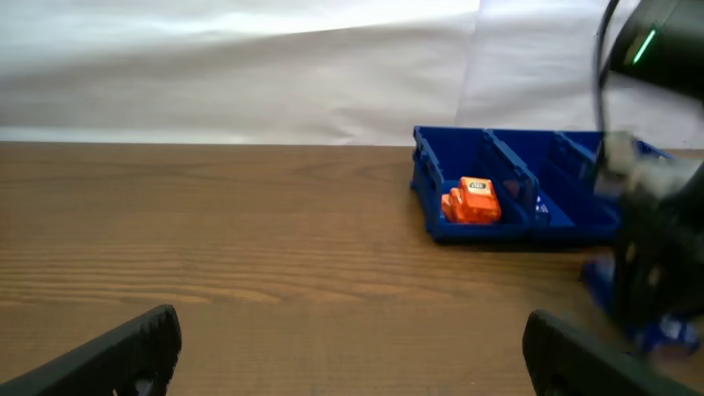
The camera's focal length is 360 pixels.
Would the orange box @ (480, 201) have to shift to the right or to the left to be centred horizontally in the shot?

left

Based on the image, is the orange box @ (480, 201) less than 1.8 cm across? Yes or no?

no

For the orange box @ (480, 201) to reach the location of the blue tray @ (548, 168), what distances along the camera's left/right, up/down and forward/back are needed?

right by 13.4 cm, up by 4.5 cm and forward by 10.2 cm

